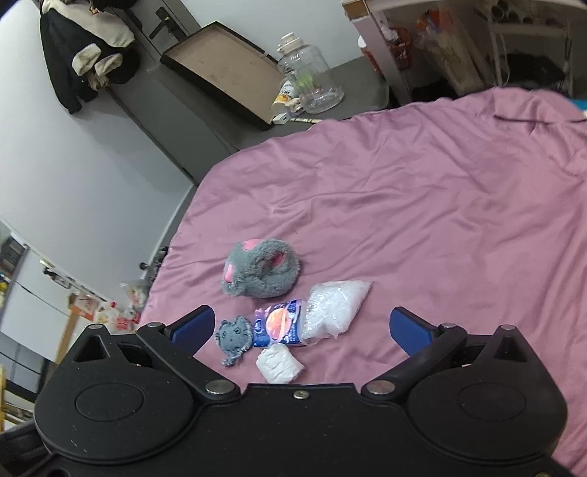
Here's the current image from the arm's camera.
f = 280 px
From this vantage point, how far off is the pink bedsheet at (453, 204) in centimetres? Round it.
roughly 29 cm
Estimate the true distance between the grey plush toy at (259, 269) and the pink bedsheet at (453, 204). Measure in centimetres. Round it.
roughly 24 cm
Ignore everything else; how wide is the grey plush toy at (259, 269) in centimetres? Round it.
roughly 10 cm
